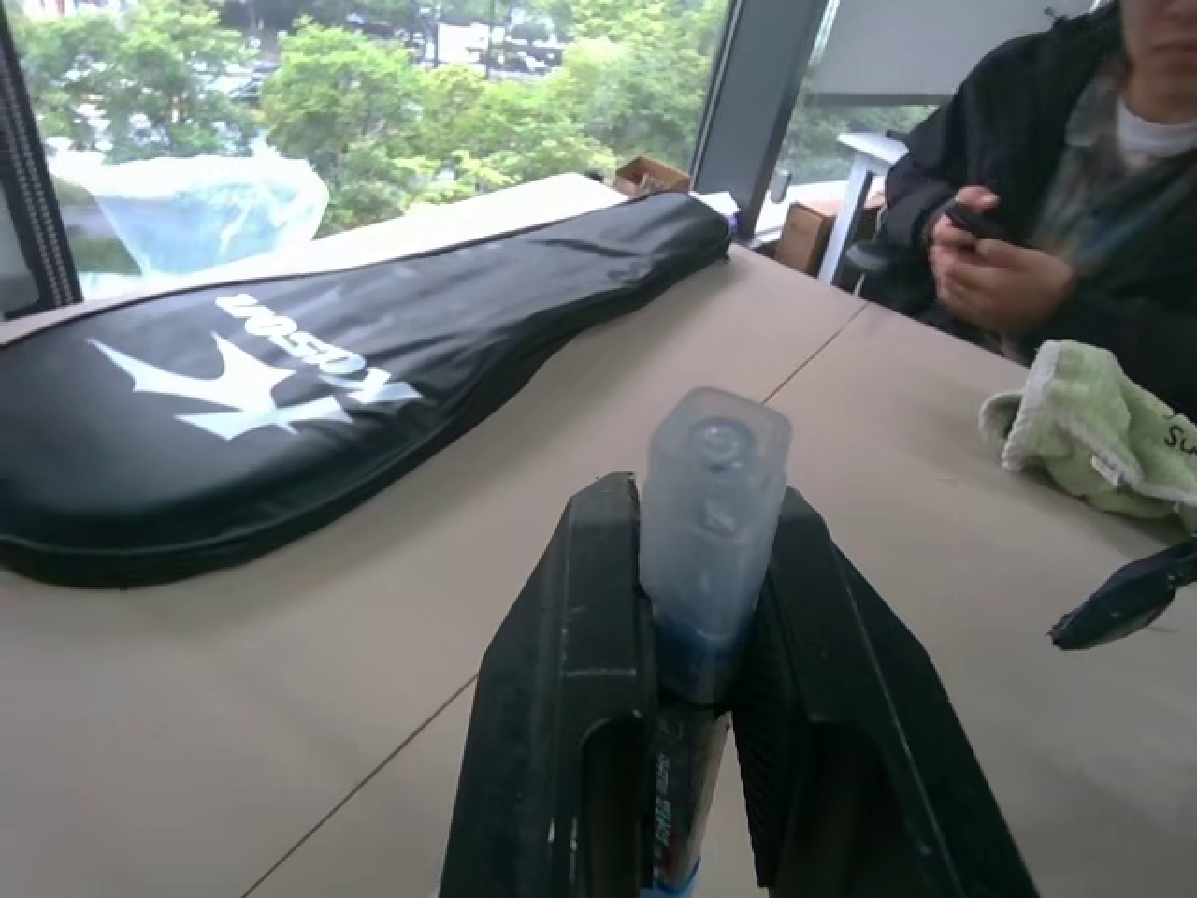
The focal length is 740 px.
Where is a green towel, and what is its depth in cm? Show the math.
Position in the image: (1087, 425)
Edge pixels: (1078, 494), (1127, 379)
Size in the image = sqrt((1127 - 1078)^2 + (494 - 379)^2) = 125 px
Physical size: about 8.8 cm
Distance = focal length * physical size / size in the image = 740 * 8.8 / 125 = 52.1 cm
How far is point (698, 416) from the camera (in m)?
0.069
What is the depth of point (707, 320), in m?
0.624
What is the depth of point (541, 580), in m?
0.073
